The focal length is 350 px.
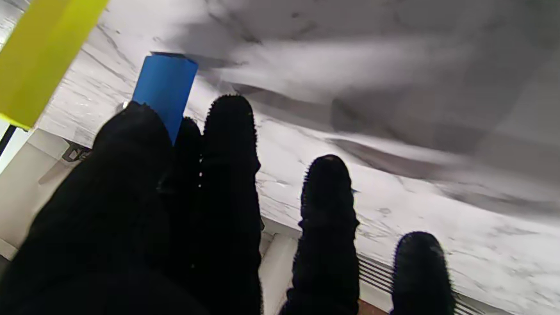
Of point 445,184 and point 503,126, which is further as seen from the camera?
point 445,184

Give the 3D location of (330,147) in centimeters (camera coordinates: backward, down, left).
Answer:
(-14.5, -0.4, -2.0)

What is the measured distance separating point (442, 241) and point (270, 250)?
0.437 metres

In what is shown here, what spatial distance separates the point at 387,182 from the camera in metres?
0.160

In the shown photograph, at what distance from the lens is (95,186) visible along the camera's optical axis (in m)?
0.064

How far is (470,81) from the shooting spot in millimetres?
75

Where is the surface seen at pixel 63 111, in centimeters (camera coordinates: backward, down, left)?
(-35.0, -5.0, 23.6)

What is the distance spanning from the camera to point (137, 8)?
0.091 m

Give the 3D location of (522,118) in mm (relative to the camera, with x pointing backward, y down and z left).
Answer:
(-81, -8, -50)

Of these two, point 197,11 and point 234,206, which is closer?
point 197,11

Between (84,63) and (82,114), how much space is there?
189 mm

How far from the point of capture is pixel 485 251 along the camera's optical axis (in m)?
0.216

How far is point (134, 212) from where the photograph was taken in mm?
65

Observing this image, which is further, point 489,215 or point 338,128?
point 489,215

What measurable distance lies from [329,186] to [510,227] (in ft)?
0.248

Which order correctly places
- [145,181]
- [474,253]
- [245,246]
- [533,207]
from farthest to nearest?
[474,253], [533,207], [245,246], [145,181]

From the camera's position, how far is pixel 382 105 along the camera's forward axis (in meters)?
0.097

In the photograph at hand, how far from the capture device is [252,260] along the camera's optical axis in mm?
106

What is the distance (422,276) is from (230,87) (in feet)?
0.316

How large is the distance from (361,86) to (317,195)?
0.062 m

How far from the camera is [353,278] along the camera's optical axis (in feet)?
0.465

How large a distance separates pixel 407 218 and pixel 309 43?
160mm

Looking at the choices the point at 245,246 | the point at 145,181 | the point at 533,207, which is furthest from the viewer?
the point at 533,207
